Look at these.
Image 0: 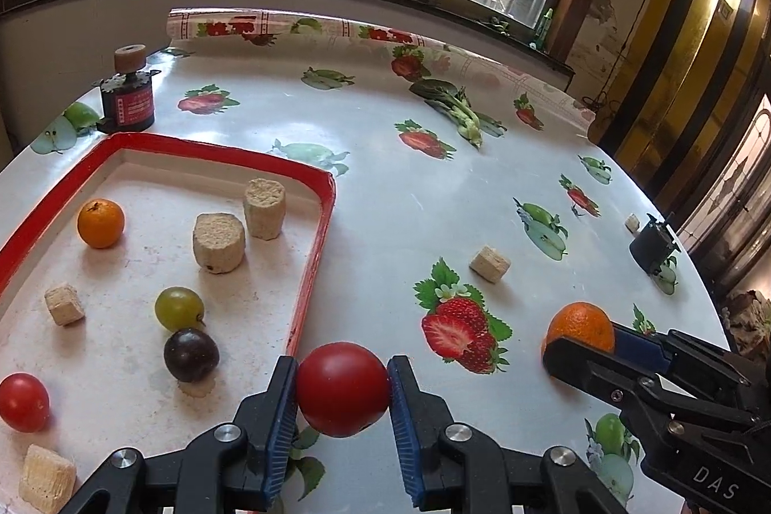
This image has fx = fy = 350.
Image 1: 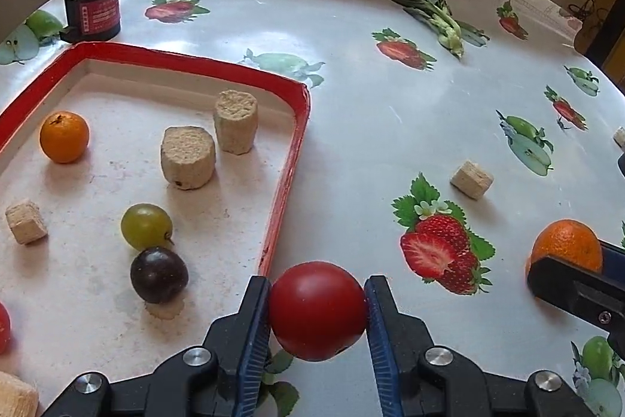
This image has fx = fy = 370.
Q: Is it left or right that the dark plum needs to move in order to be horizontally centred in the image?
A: right
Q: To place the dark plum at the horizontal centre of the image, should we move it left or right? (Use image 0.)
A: right
